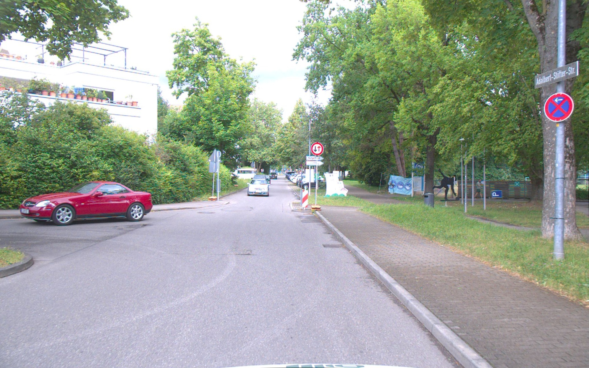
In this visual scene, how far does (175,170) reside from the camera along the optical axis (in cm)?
2658

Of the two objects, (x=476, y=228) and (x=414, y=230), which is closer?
(x=476, y=228)

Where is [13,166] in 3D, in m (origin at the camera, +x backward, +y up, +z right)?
(-18.31, 0.51, -10.58)

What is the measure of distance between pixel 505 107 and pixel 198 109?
27.9m

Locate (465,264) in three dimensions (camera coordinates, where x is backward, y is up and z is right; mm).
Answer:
(-8283, -1326, 2777)

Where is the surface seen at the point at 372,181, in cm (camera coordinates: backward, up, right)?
(-6704, -10, 987)

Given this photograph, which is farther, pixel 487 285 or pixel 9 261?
pixel 9 261

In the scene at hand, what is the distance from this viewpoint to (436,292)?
20.9 feet

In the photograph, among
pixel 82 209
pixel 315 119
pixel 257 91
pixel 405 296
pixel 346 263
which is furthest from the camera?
pixel 257 91

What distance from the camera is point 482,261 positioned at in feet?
27.9

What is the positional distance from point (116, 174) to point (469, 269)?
690 inches

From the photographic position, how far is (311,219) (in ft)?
61.9

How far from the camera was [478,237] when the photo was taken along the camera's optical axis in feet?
35.2

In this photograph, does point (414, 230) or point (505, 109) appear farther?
point (505, 109)

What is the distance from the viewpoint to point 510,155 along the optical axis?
74.6 feet

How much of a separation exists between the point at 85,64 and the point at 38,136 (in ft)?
49.9

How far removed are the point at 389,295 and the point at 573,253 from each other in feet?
11.4

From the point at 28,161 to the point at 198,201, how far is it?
11298 millimetres

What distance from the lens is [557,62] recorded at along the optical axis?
10087 millimetres

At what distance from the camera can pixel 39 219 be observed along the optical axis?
14.6 m

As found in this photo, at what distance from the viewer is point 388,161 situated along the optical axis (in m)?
56.1

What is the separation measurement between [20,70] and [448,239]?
30658 mm

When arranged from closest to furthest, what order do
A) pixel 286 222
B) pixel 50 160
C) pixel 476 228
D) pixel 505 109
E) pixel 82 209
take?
1. pixel 476 228
2. pixel 82 209
3. pixel 286 222
4. pixel 50 160
5. pixel 505 109
